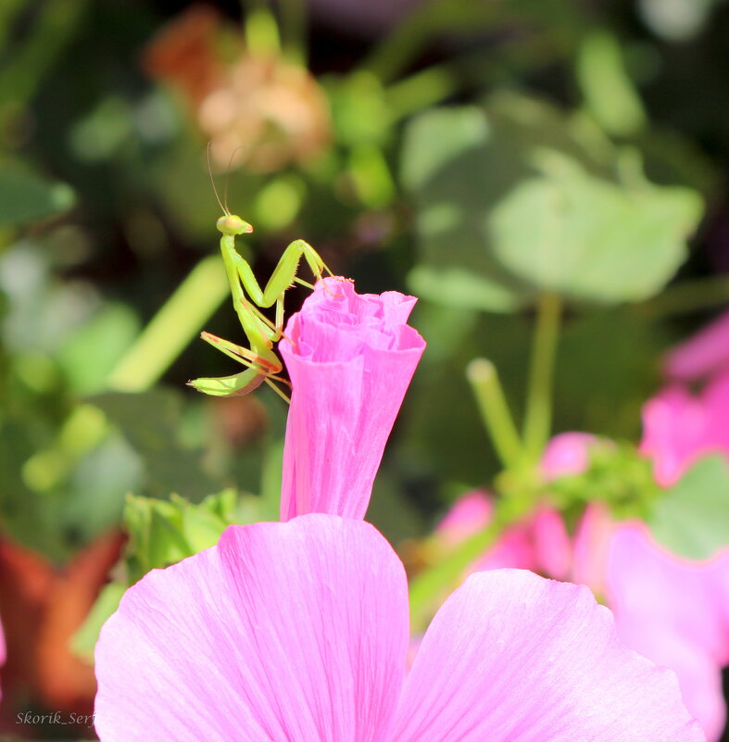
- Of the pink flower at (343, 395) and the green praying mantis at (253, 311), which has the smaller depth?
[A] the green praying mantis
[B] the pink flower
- B
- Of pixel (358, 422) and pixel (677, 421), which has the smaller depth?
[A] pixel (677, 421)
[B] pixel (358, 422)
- B
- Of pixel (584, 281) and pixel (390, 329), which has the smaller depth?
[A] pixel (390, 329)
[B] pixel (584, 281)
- A
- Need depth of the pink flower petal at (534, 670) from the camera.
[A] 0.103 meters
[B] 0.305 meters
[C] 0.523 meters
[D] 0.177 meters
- D
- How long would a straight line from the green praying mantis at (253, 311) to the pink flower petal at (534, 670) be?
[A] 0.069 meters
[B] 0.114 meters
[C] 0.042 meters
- A
